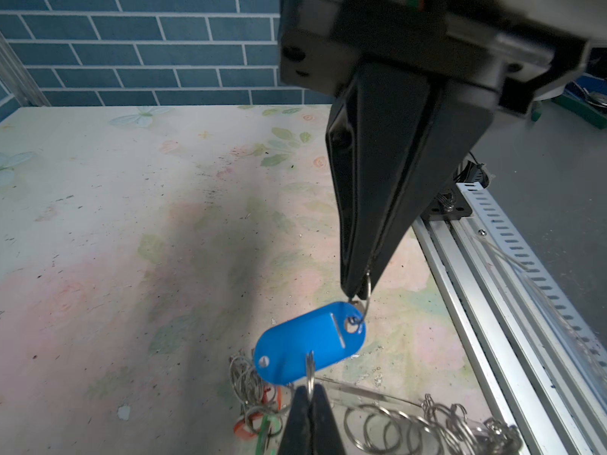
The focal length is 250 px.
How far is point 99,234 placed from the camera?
32.8 cm

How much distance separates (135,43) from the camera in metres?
0.543

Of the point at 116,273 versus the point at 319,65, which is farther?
the point at 116,273

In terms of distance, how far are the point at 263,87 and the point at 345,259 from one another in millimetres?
597

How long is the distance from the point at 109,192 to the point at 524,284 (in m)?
0.552

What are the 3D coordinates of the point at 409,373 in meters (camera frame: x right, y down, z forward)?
(0.097, 0.124, 0.221)

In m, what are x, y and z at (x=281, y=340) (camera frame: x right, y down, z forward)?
(-0.010, 0.048, 0.112)

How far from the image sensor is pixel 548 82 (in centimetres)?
7.9

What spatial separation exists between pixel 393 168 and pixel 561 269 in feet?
1.191

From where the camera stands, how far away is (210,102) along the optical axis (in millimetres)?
624

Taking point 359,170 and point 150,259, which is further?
point 150,259

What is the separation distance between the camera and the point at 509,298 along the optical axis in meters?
0.270

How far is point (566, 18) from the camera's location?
6.6cm

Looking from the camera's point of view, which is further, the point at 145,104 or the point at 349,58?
the point at 145,104

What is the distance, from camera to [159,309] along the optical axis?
0.260 m

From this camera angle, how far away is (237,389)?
211 mm

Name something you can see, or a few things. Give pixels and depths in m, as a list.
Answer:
- blue key tag (300, 342): 0.110 m

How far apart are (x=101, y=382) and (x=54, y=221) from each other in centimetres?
23.6
